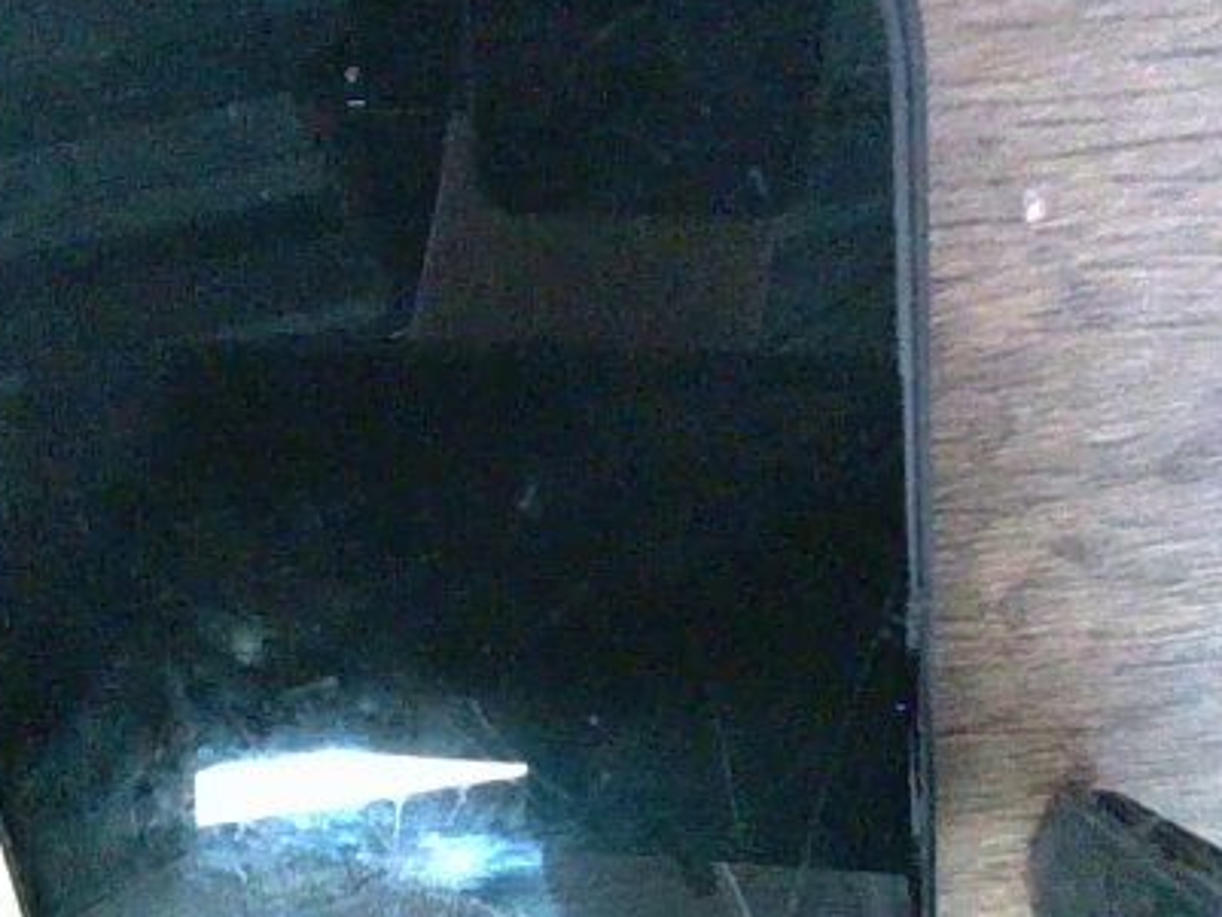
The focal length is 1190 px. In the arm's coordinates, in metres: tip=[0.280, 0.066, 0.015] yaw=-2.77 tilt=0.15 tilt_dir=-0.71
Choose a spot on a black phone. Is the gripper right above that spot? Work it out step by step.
Black phone: pixel (385, 312)
Where the gripper would land: (504, 861)
Gap right in the image ≈ -0.007 m
Gap up in the image ≈ 0.045 m
Image right, in the arm's axes = (cos(yaw), sin(yaw)) = (cos(-2.77), sin(-2.77)) = (-0.932, -0.363)
Image up, in the arm's axes = (-sin(yaw), cos(yaw)) = (0.363, -0.932)
Move = gap right × image right + gap up × image up = -0.007 × (-0.932, -0.363) + 0.045 × (0.363, -0.932) = (0.023, -0.039) m
Target = tip + move = (0.280, 0.066) + (0.023, -0.039) = (0.303, 0.027) m
Distance to move = √(0.023² + (-0.039)²) = 0.045 m
Lined up (within 0.02 m)? 0.045 ≥ 0.02, so no
